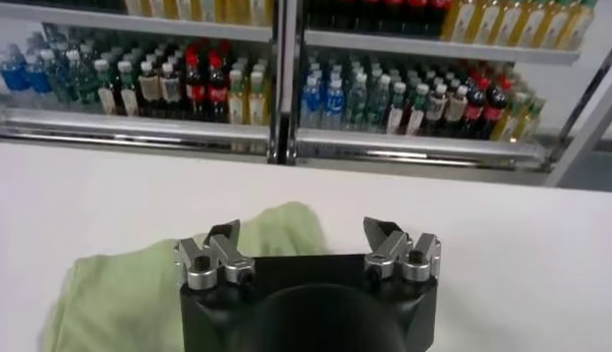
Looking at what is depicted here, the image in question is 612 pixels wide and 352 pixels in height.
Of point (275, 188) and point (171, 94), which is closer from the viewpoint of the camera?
point (275, 188)

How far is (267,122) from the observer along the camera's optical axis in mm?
1120

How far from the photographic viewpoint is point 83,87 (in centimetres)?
105.4

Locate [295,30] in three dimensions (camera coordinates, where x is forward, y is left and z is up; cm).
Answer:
(87.8, 2.9, 39.0)

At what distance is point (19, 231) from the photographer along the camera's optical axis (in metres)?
0.225

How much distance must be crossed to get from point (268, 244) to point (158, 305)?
79 millimetres

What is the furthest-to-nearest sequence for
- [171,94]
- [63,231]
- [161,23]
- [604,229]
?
[171,94] > [161,23] > [604,229] > [63,231]

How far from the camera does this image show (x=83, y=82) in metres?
1.050

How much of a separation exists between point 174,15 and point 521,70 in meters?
1.283

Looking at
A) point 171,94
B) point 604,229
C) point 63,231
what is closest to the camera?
point 63,231

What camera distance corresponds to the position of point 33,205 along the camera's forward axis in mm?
245

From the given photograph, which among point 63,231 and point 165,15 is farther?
point 165,15

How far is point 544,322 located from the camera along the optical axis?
203 mm

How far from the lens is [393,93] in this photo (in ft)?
3.548

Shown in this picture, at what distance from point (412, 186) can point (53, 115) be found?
118.7 cm

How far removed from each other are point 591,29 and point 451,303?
1238 mm

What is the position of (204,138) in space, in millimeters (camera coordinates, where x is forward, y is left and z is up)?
(1061, 328, 122)

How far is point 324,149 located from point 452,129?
46.1cm

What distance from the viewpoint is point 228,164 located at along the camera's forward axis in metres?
0.305

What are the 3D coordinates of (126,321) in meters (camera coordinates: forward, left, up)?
(0.184, 0.102, -0.082)

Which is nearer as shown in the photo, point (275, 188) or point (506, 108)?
point (275, 188)

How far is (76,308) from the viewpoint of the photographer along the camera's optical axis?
18.7cm

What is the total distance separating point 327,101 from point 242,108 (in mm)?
286
